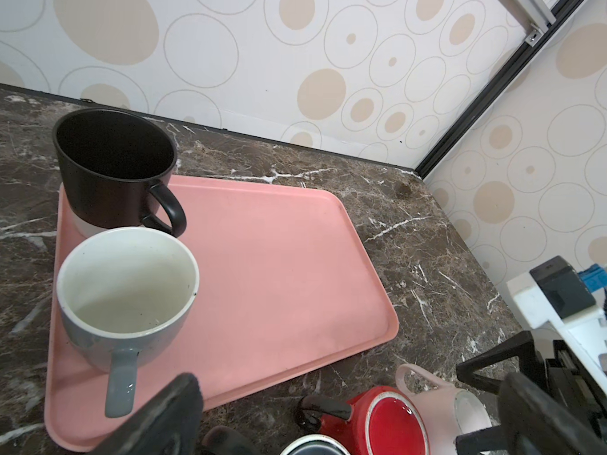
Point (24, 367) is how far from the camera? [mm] about 264 mm
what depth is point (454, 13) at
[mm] about 529 mm
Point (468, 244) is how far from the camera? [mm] about 776 mm
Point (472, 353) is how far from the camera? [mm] about 482 mm
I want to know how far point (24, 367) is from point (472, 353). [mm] about 557 mm
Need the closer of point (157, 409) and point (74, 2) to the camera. point (157, 409)
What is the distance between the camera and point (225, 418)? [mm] about 292 mm
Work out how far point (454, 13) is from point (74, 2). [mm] about 590 mm
